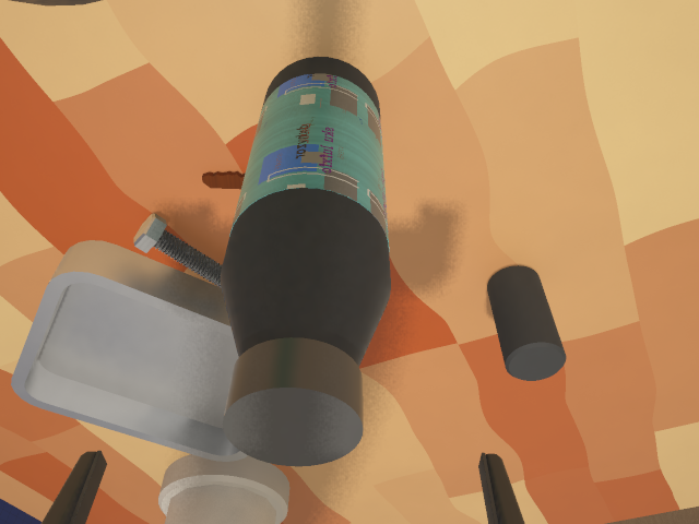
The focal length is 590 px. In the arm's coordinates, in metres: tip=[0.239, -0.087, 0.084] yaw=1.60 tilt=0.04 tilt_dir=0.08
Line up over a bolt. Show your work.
Bolt: pixel (176, 249)
Spot straight below the gripper: (292, 447)
Gap right in the picture ~ -0.067 m
Gap up in the picture ~ -0.054 m (as if seen from straight overhead; perspective puts the point's pixel above the landing spot)
Picture right, in the arm's axes = (cos(yaw), sin(yaw)) = (cos(1.60), sin(1.60)) = (-0.029, 1.000)
Picture up, in the arm's axes = (-sin(yaw), cos(yaw)) = (-1.000, -0.029)
Move = gap right * picture right + gap up * picture up = -0.067 * (-0.029, 1.000) + (-0.054) * (-1.000, -0.029) = (0.056, -0.065) m
New position = tip + move = (0.239, -0.087) + (0.056, -0.065) = (0.295, -0.152) m
Distance to move = sqrt(0.056**2 + (-0.065)**2) = 0.086 m
Lined up before the move (within 0.02 m)? 0.086 >= 0.02, so no
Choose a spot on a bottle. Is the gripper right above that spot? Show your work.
Bottle: pixel (307, 266)
Spot straight below the gripper: (292, 447)
Gap right in the picture ~ 0.003 m
Gap up in the picture ~ 0.026 m
Picture right, in the arm's axes = (cos(yaw), sin(yaw)) = (cos(1.60), sin(1.60)) = (-0.029, 1.000)
Picture up, in the arm's axes = (-sin(yaw), cos(yaw)) = (-1.000, -0.029)
Move = gap right * picture right + gap up * picture up = 0.003 * (-0.029, 1.000) + 0.026 * (-1.000, -0.029) = (-0.026, 0.002) m
New position = tip + move = (0.239, -0.087) + (-0.026, 0.002) = (0.213, -0.085) m
Distance to move = sqrt((-0.026)**2 + 0.002**2) = 0.026 m
Lined up (within 0.02 m)? 0.026 >= 0.02, so no
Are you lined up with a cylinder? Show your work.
Cylinder: pixel (524, 324)
Spot straight below the gripper: (292, 447)
Gap right in the picture ~ 0.088 m
Gap up in the picture ~ -0.073 m (as if seen from straight overhead; perspective puts the point's pixel above the landing spot)
Picture right, in the arm's axes = (cos(yaw), sin(yaw)) = (cos(1.60), sin(1.60)) = (-0.029, 1.000)
Picture up, in the arm's axes = (-sin(yaw), cos(yaw)) = (-1.000, -0.029)
Move = gap right * picture right + gap up * picture up = 0.088 * (-0.029, 1.000) + (-0.073) * (-1.000, -0.029) = (0.070, 0.090) m
New position = tip + move = (0.239, -0.087) + (0.070, 0.090) = (0.309, 0.003) m
Distance to move = sqrt(0.070**2 + 0.090**2) = 0.114 m
Lined up (within 0.02 m)? 0.114 >= 0.02, so no
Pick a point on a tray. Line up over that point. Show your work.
Tray: pixel (132, 350)
Spot straight below the gripper: (292, 447)
Gap right in the picture ~ -0.108 m
Gap up in the picture ~ -0.134 m (as if seen from straight overhead; perspective puts the point's pixel above the landing spot)
Picture right, in the arm's axes = (cos(yaw), sin(yaw)) = (cos(1.60), sin(1.60)) = (-0.029, 1.000)
Picture up, in the arm's axes = (-sin(yaw), cos(yaw)) = (-1.000, -0.029)
Move = gap right * picture right + gap up * picture up = -0.108 * (-0.029, 1.000) + (-0.134) * (-1.000, -0.029) = (0.137, -0.104) m
New position = tip + move = (0.239, -0.087) + (0.137, -0.104) = (0.376, -0.191) m
Distance to move = sqrt(0.137**2 + (-0.104)**2) = 0.172 m
Lined up before the move (within 0.02 m)? 0.172 >= 0.02, so no
